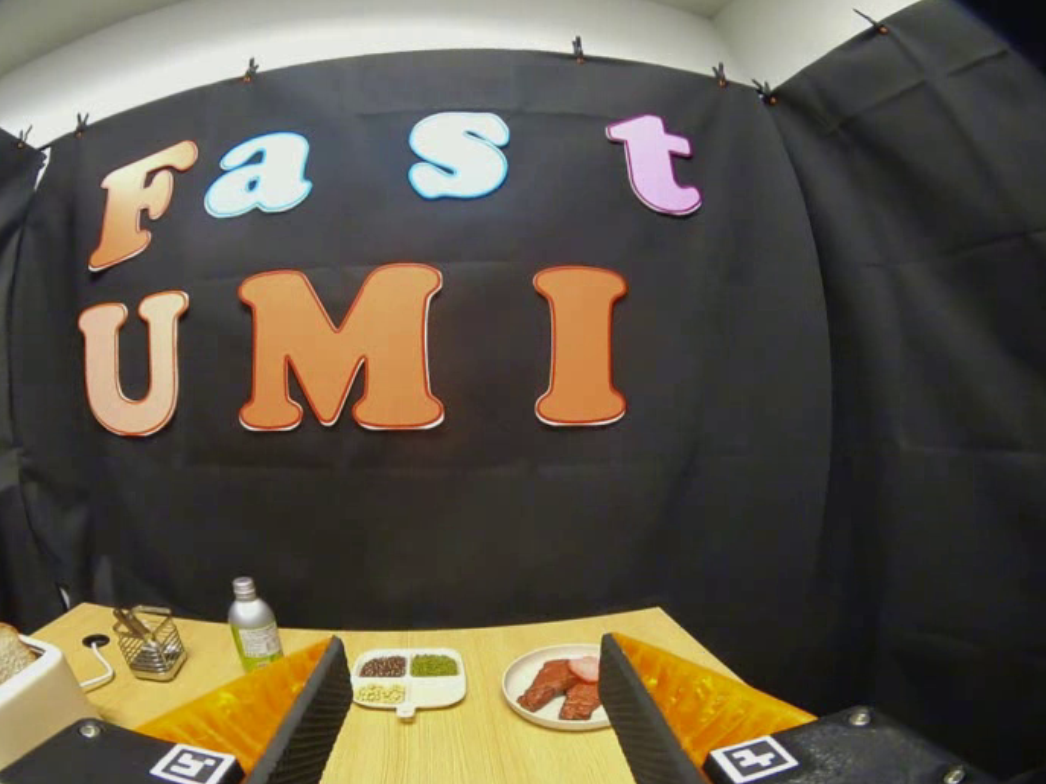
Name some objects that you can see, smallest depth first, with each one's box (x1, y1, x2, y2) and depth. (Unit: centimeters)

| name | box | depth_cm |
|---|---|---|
| clear plastic bottle | [228, 577, 283, 671] | 55.6 |
| metal wire basket | [113, 606, 186, 682] | 55.6 |
| white divided tray | [350, 647, 467, 720] | 58.3 |
| blue letter | [408, 113, 510, 199] | 79.8 |
| blue letter | [206, 132, 312, 218] | 80.0 |
| orange letter | [88, 140, 198, 271] | 80.3 |
| orange letter | [239, 263, 445, 431] | 82.4 |
| orange letter | [78, 291, 189, 437] | 84.1 |
| orange letter | [533, 266, 627, 426] | 84.7 |

